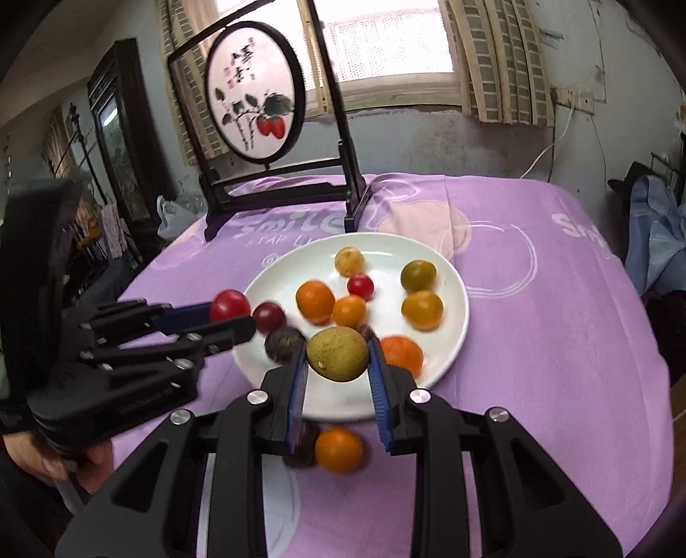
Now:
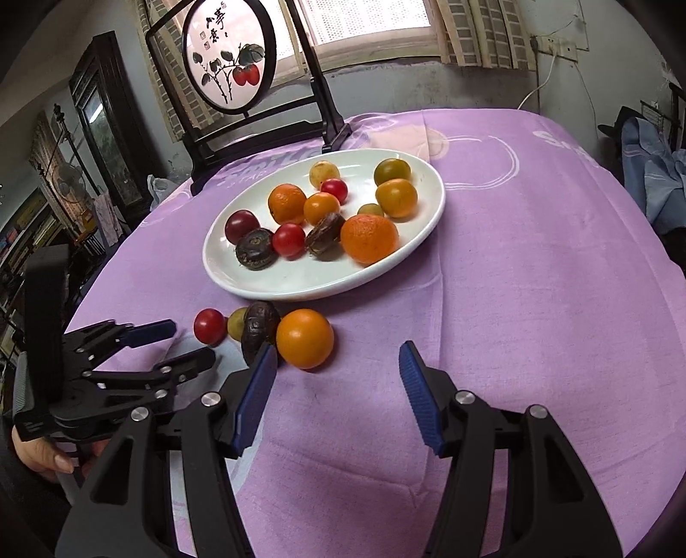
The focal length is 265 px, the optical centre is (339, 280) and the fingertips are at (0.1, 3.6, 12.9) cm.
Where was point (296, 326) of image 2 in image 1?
[331, 443]
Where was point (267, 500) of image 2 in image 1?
out of view
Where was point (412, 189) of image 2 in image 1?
[438, 301]
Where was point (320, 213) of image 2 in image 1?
[348, 319]
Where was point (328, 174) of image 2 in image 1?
[354, 263]
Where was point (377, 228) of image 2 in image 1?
[406, 356]
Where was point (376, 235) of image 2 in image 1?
[404, 362]
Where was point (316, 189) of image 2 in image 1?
[342, 280]
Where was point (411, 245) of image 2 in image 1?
[436, 378]
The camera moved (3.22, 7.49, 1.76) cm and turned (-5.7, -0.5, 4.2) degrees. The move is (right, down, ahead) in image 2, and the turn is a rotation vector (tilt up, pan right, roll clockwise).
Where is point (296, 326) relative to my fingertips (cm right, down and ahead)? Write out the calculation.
Match in image 1: (331, 443)
Lens distortion: too large to triangulate
Depth by eye ≈ 15.7 cm
Right of the camera ≈ -2.7 cm
Down from the camera ≈ 2.8 cm
From the fingertips = (right, down, depth) - fingertips = (-2.7, 2.8, 15.7) - (0.1, 3.6, 12.9) = (-2.8, -0.8, 2.8) cm
Between the fingers? no
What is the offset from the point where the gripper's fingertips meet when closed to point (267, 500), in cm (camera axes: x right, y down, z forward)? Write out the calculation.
Match in image 1: out of view, so can't triangulate
Depth by eye ≈ 11.0 cm
Right of the camera ≈ -4.2 cm
Down from the camera ≈ 12.8 cm
From the fingertips = (right, down, depth) - fingertips = (-4.2, 12.8, 11.0) - (0.1, 3.6, 12.9) = (-4.3, 9.2, -1.9) cm
Between the fingers? no
